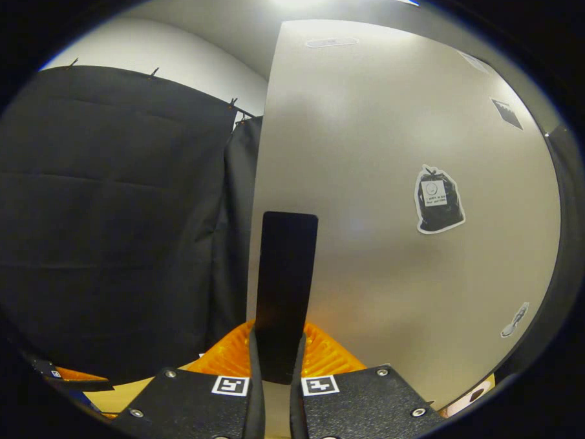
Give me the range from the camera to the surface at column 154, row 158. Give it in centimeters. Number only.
53.1
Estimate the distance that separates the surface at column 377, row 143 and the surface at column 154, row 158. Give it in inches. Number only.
25.7
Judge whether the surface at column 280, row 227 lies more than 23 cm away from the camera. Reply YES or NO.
NO.
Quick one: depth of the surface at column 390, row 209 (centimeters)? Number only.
14.9
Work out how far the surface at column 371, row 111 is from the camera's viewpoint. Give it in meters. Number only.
0.159
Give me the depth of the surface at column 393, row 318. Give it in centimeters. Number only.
13.9
